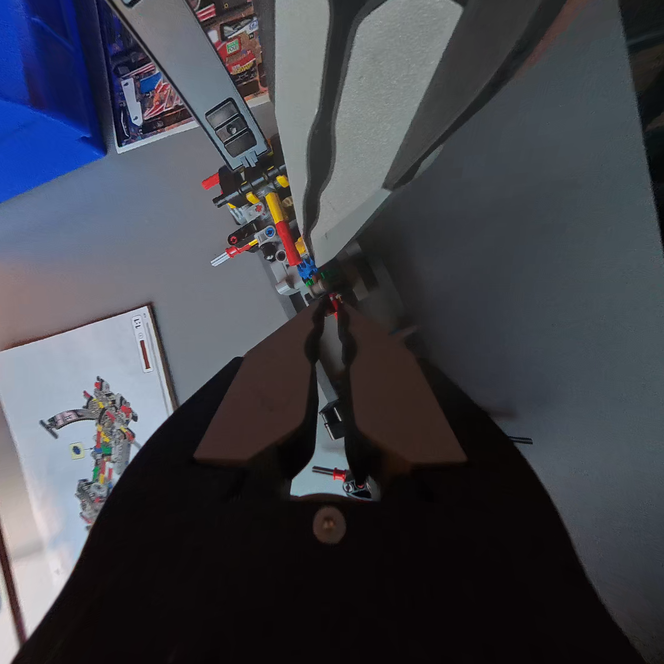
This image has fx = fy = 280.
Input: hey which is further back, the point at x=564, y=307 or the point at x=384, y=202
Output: the point at x=564, y=307
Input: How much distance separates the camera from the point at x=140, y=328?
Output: 0.228m
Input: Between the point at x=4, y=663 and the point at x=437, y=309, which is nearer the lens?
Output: the point at x=437, y=309
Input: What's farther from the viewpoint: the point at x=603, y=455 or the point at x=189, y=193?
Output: the point at x=189, y=193
